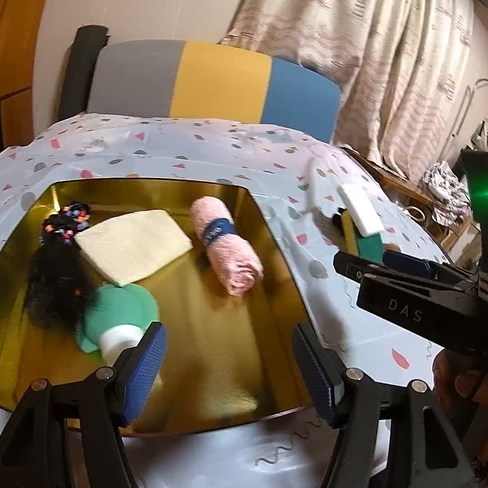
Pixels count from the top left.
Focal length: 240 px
<question>Which way should the wrist shift in the image, right or left, to go from hovering above the white sponge at [361, 214] to hovering above the green squeeze bottle at [117, 316]?
A) left B) right</question>
<answer>A</answer>
<question>Which side, right or left, should the arm veer to avoid clipping the green-yellow scrub sponge at [367, 245]?
A) right B) left</question>
<answer>B</answer>
<question>Which direction, right or left as seen in the image, should the green-yellow scrub sponge at [367, 245] be nudged to get it closer to the green squeeze bottle at [117, 316]?
A) left B) right</question>
<answer>A</answer>
<question>A rangefinder aimed at the green-yellow scrub sponge at [367, 245] accidentally measured the green squeeze bottle at [117, 316] instead. Is the resulting reading for the green-yellow scrub sponge at [367, 245] too high or too low?
A) too high B) too low</question>
<answer>B</answer>
<question>What sign is the white sponge at [361, 214]'s horizontal offset from centre if rightward counts as positive, positive or negative?
A) negative B) positive</question>
<answer>B</answer>
